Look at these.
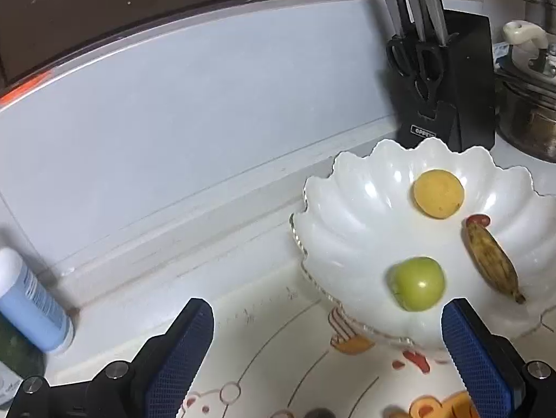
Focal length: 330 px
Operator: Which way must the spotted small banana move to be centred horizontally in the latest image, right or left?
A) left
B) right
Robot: A)
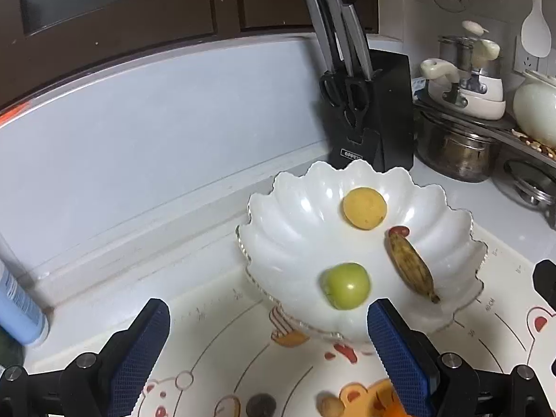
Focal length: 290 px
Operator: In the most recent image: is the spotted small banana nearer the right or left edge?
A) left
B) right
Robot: B)
